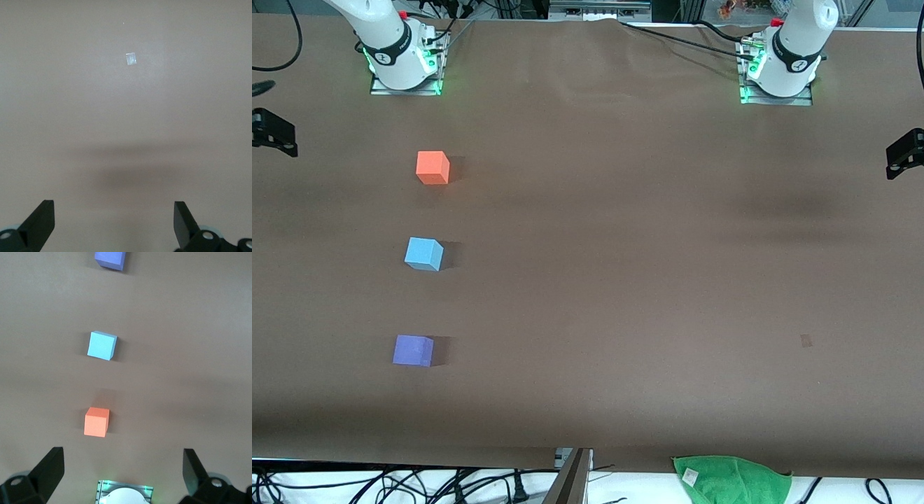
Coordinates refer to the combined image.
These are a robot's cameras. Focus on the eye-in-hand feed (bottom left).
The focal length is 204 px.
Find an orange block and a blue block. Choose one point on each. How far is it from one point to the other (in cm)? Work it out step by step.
Orange block: pixel (96, 421), depth: about 57.5 cm
Blue block: pixel (101, 345), depth: about 51.2 cm
Gap in the image plane: about 20.5 cm
Depth gap = 57.5 - 51.2 = 6.3 cm
Straight-line distance = sqrt(gap in the image plane^2 + depth gap^2) = sqrt(20.5^2 + 6.3^2) = 21.4 cm
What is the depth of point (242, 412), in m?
0.627
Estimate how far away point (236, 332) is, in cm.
56.1
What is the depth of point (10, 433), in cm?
64.9
